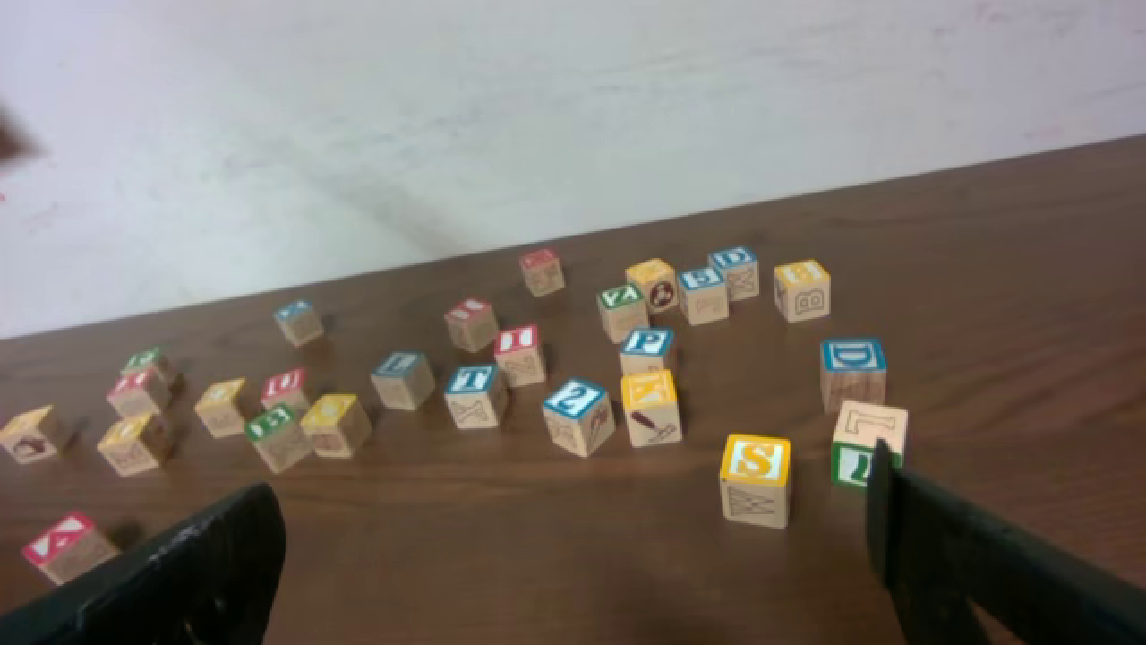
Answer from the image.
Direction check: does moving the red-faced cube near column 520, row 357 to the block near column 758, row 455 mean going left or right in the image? Right
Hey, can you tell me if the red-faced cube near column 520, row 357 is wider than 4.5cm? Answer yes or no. No
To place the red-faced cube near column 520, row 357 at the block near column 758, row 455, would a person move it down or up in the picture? Down
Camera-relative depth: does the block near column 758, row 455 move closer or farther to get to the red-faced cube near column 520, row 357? Farther
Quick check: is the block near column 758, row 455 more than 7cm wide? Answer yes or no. No
